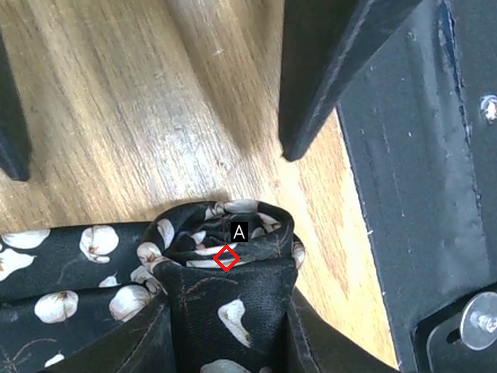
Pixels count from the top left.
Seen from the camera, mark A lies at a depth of 11cm.
